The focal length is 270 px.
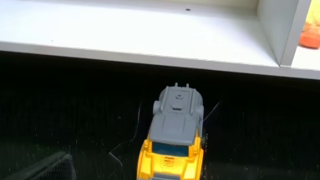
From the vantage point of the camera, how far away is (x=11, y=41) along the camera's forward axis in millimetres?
317

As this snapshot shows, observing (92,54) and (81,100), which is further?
(81,100)

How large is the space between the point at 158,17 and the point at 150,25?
0.100 ft

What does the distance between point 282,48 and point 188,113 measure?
0.124 meters

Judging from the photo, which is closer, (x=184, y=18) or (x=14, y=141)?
(x=14, y=141)

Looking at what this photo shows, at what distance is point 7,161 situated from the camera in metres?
0.291

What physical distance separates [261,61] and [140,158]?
163 millimetres

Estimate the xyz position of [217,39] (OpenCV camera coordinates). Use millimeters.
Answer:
(73, -63, 333)

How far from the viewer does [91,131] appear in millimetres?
329

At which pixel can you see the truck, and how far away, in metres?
(170, 155), 0.249 metres

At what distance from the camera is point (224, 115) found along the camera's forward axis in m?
0.357

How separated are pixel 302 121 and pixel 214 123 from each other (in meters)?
0.124

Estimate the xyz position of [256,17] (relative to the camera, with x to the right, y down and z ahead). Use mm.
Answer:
(150, -114, 406)

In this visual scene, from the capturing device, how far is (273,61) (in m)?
0.287

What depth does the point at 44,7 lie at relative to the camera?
416 mm

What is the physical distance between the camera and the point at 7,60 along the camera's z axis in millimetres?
468

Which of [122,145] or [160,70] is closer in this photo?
[122,145]

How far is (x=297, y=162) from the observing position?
0.950 ft
